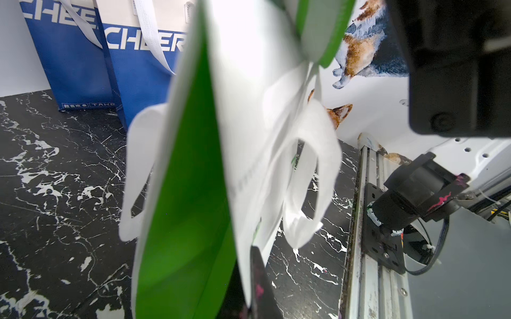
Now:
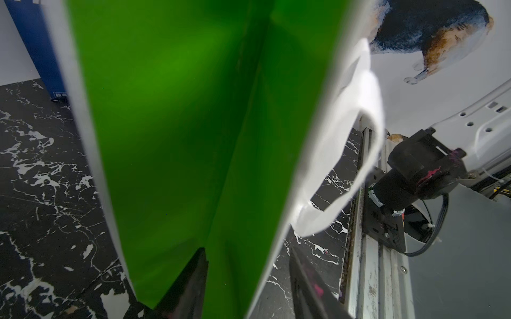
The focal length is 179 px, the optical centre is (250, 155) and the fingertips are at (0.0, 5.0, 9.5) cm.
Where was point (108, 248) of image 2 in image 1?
[106, 261]
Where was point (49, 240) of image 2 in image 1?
[47, 251]
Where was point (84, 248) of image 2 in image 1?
[82, 261]
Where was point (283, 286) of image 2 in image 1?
[282, 306]
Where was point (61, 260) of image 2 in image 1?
[58, 273]
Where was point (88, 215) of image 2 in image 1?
[88, 226]
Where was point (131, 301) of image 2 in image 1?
[126, 317]
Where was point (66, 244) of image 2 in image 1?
[64, 256]
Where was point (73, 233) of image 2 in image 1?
[72, 244]
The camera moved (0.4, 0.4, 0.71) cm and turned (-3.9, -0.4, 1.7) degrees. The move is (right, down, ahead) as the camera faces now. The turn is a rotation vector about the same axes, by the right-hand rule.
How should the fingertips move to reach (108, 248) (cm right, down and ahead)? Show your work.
Match in image 1: (106, 261)
Lens distortion: small
Corrected for the turn = (106, 261) rotated by (3.9, 0.4, -1.7) degrees = (116, 249)
Shift in x = 116 - 108 = 8 px, too small to triangulate
Depth ≈ 21.8 cm
Right of the camera ≈ -17.3 cm
Down from the camera ≈ 10.7 cm
Offset = (right, down, depth) - fingertips = (-17.3, 10.7, 21.8) - (0.0, 5.0, 9.5) = (-17.3, 5.7, 12.3) cm
If I closed now, would that point be between the fingertips? no
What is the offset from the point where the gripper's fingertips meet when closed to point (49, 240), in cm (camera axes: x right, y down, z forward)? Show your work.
Match in image 1: (47, 251)
Lens distortion: small
Corrected for the turn = (47, 251) rotated by (3.9, 0.4, -1.7) degrees = (59, 241)
Shift in x = 59 - 49 = 10 px
Pixels from centre = 59 - 250 = -191 px
Depth = (focal length · move right - pixels from centre · move ahead) / shift = (179 · 0.4 - (-191) · 0.71) / 10 = (71.6 - (-135.61)) / 10 = 207.21 / 10 = 20.7 cm
Right of the camera ≈ -23.4 cm
Down from the camera ≈ 9.3 cm
Offset = (right, down, depth) - fingertips = (-23.4, 9.3, 20.7) - (0.0, 5.0, 9.5) = (-23.4, 4.3, 11.2) cm
If I closed now, would that point be between the fingertips? no
